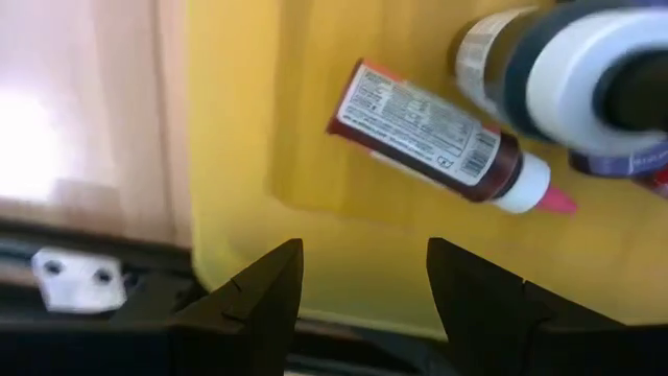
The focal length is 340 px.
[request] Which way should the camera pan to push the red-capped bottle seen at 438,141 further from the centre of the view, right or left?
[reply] Left
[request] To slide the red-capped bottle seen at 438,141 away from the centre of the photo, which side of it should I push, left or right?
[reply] Left
